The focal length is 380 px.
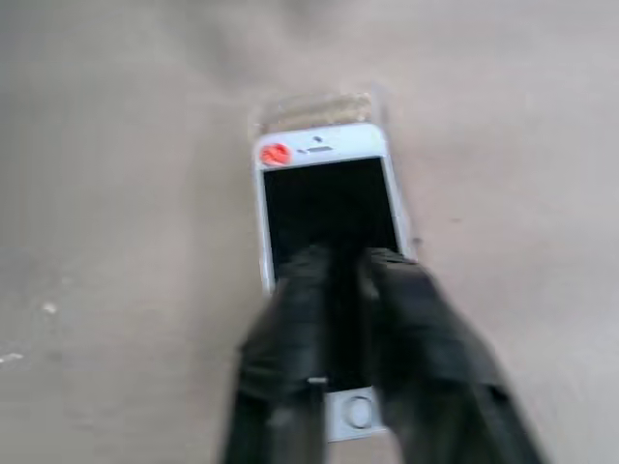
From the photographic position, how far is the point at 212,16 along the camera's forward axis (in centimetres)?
18.0

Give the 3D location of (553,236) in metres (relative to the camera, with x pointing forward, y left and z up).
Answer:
(0.147, -0.097, -0.001)

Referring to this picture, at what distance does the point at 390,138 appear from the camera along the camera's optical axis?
15.8cm

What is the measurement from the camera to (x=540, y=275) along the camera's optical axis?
0.471ft

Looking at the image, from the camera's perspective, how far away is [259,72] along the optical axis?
17.1cm

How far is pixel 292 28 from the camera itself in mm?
175

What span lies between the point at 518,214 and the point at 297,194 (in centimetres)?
8.8

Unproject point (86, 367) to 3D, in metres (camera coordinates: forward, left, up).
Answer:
(0.144, 0.083, -0.052)

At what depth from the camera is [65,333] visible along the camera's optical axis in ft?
0.48

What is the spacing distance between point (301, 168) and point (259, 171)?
0.053ft

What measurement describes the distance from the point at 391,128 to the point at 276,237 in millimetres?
68

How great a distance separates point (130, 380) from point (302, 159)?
106 mm

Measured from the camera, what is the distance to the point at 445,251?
0.15m

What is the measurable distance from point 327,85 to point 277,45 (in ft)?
0.10

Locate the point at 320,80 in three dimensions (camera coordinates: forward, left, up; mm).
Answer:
(168, -7, 67)

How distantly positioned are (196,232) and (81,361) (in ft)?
0.21

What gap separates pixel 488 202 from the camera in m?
0.15

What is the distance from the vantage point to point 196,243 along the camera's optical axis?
0.15 meters
